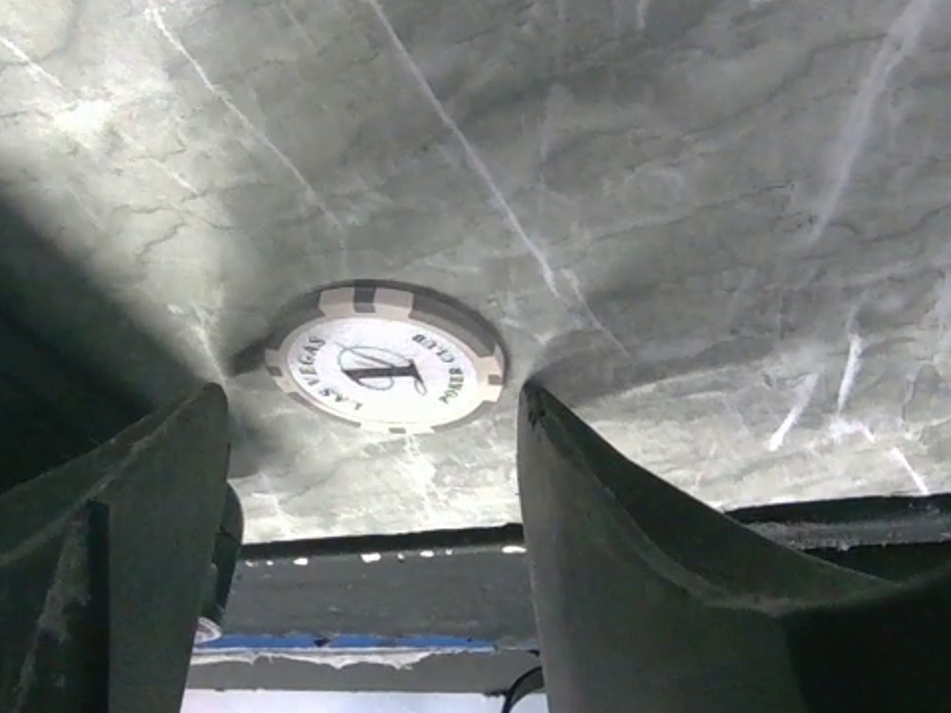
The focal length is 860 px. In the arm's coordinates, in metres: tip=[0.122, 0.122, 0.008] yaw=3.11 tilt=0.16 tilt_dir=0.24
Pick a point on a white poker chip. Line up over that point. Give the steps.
White poker chip: pixel (383, 355)
Spot straight below the gripper: (369, 395)
Error right in the picture ≈ 0.003 m
Error up in the picture ≈ 0.013 m
Picture right, in the arm's axes = (cos(yaw), sin(yaw)) = (cos(3.11), sin(3.11)) = (-1.000, 0.032)
Picture up, in the arm's axes = (-sin(yaw), cos(yaw)) = (-0.032, -1.000)
Move = error right × picture right + error up × picture up = 0.003 × (-1.000, 0.032) + 0.013 × (-0.032, -1.000) = (-0.003, -0.013) m
Goal = tip + move = (0.122, 0.122) + (-0.003, -0.013) = (0.119, 0.109) m
Length of the move = √((-0.003)² + (-0.013)²) = 0.013 m
Lined up before moving (within 0.02 m)? 0.013 < 0.02, so yes
